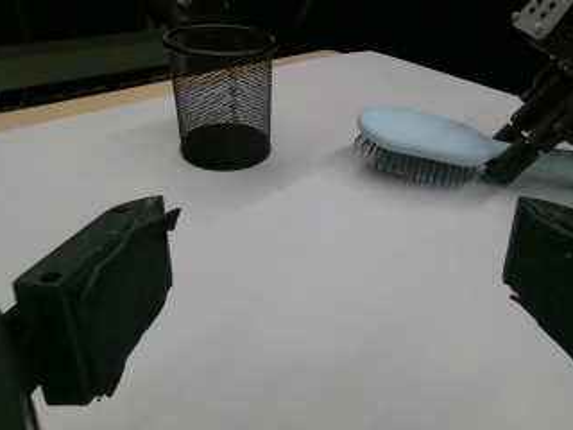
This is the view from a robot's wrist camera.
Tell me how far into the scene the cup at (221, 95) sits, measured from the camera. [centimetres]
30.0 centimetres
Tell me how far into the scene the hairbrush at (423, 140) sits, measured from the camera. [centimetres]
31.4 centimetres
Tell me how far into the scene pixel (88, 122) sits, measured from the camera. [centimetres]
40.2 centimetres
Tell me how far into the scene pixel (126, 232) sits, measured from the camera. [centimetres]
8.0 centimetres
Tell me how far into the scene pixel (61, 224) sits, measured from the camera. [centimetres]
27.4 centimetres
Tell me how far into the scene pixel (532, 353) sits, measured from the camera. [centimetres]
20.3 centimetres
